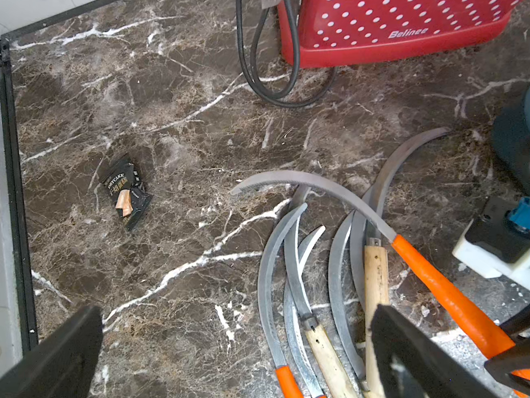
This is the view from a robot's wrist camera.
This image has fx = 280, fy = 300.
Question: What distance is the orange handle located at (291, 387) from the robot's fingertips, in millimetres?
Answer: 265

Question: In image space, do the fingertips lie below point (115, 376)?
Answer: no

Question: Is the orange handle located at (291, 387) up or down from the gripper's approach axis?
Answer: down

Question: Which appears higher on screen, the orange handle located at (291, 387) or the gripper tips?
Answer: the gripper tips

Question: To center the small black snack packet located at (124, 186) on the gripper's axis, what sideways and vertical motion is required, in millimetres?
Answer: left: 141; down: 90

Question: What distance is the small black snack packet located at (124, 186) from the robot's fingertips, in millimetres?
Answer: 287

